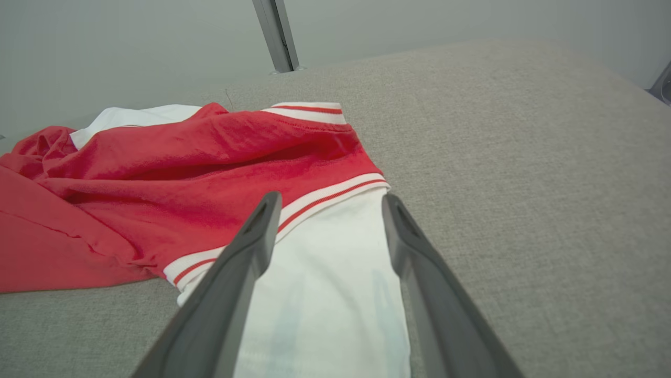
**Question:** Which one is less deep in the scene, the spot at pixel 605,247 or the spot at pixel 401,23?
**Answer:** The spot at pixel 605,247.

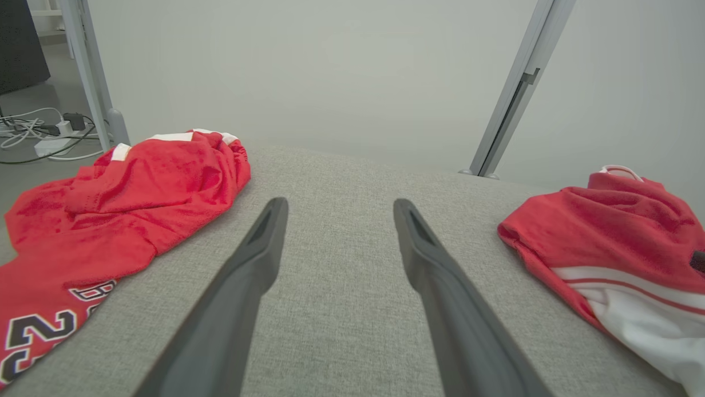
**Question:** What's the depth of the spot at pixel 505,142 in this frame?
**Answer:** About 68.0 centimeters.

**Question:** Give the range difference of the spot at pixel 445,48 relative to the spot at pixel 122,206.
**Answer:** About 36.6 centimeters.

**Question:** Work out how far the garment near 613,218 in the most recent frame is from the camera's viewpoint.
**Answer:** About 22.0 centimeters.

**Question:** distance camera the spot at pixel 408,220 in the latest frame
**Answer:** About 9.1 centimeters.

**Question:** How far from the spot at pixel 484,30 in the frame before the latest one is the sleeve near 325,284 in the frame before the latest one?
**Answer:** About 68.3 centimeters.

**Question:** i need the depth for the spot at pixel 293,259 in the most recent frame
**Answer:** About 22.7 centimeters.

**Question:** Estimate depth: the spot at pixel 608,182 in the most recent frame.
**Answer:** About 25.1 centimeters.

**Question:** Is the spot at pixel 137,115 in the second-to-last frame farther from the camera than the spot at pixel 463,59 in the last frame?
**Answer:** Nope.

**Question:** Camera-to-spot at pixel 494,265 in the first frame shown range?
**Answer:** About 14.6 centimeters.

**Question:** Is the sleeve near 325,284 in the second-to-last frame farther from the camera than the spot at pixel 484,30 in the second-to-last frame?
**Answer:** Nope.

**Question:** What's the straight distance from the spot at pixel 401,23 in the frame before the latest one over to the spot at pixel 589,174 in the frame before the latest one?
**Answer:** About 52.8 centimeters.

